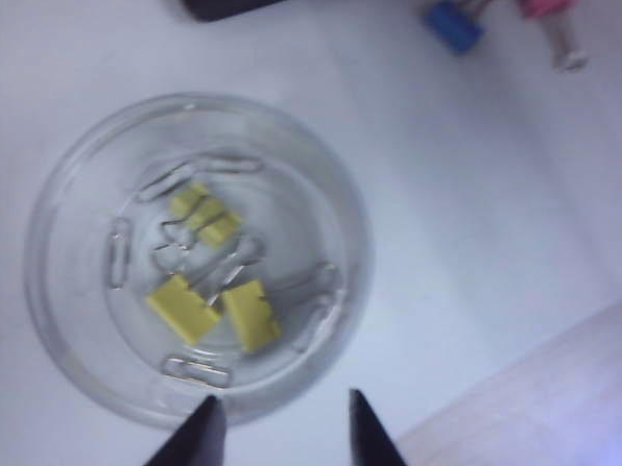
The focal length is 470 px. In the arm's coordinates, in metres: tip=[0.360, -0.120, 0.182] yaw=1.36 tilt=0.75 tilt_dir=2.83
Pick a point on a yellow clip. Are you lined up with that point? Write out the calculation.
Yellow clip: at (248, 310)
Where the gripper would land if lowered vertically: (283, 367)
Gap right in the picture ≈ -0.015 m
Gap up in the picture ≈ 0.023 m
Picture right, in the arm's axes = (cos(yaw), sin(yaw)) = (cos(1.36), sin(1.36)) = (0.209, 0.978)
Picture up, in the arm's axes = (-sin(yaw), cos(yaw)) = (-0.978, 0.209)
Move = gap right * picture right + gap up * picture up = -0.015 * (0.209, 0.978) + 0.023 * (-0.978, 0.209) = (-0.026, -0.010) m
Goal = tip + move = (0.360, -0.120) + (-0.026, -0.010) = (0.334, -0.130) m
Distance to move = sqrt((-0.026)^2 + (-0.010)^2) = 0.028 m
Lined up (within 0.02 m)? 0.028 >= 0.02, so no
